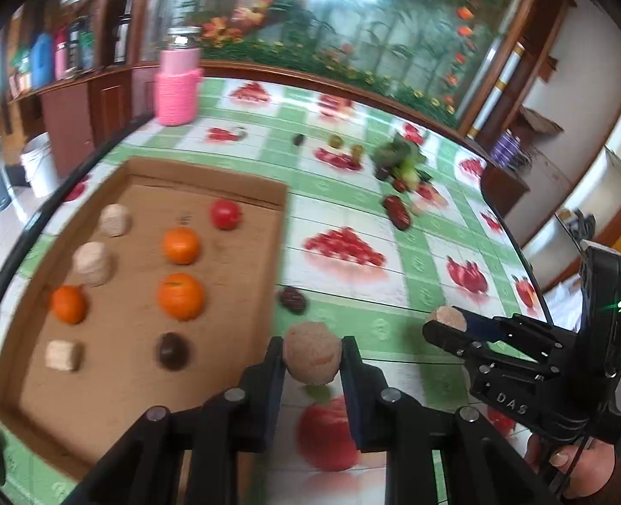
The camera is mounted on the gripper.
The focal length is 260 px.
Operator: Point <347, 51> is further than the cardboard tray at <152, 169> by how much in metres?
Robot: 0.734 metres
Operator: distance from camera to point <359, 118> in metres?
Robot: 0.530 metres
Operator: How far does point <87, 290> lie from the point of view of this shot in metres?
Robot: 0.165 metres
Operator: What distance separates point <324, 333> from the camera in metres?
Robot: 0.102 metres
